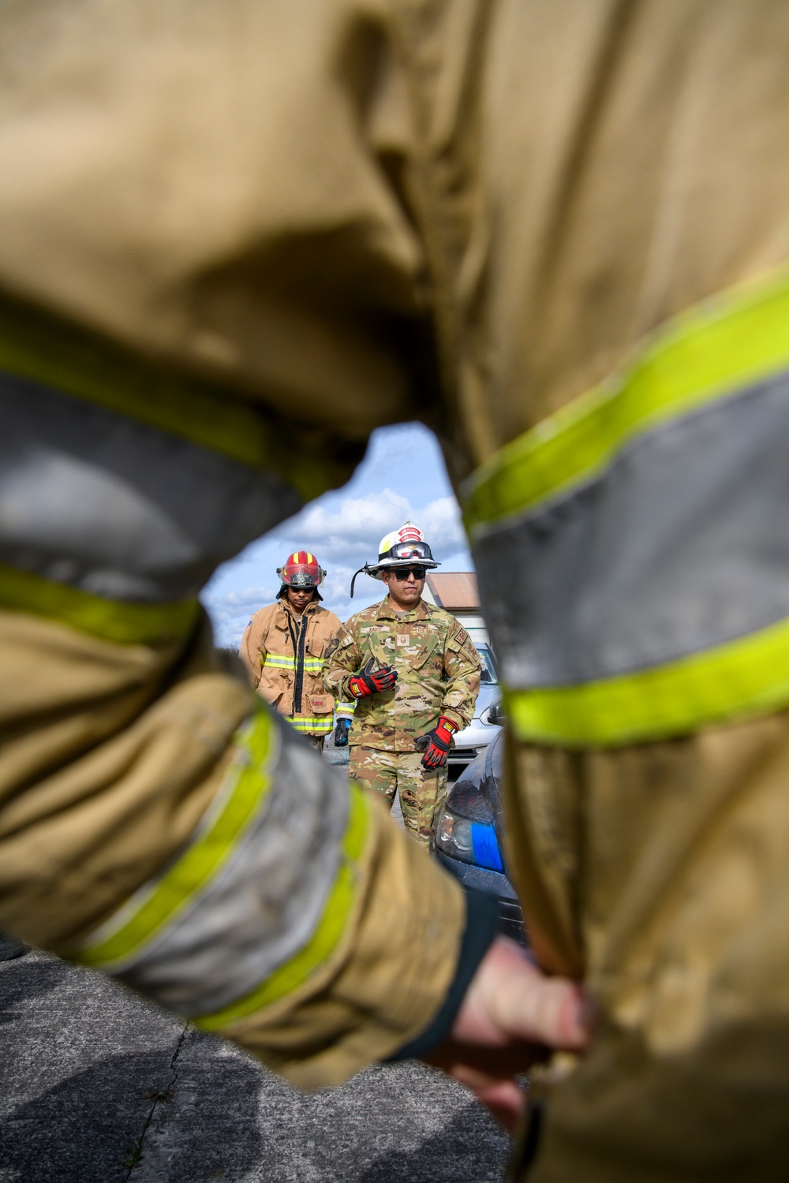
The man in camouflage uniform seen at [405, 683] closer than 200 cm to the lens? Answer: no
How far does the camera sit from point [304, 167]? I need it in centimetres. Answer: Point [304, 167] sits about 77.2 cm away.
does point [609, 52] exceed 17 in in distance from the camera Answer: yes
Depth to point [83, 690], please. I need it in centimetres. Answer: Maybe 81.4 cm.
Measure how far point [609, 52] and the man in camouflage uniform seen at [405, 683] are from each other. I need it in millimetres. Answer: About 3487 mm.
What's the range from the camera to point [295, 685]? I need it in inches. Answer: It's 184.5 in away.
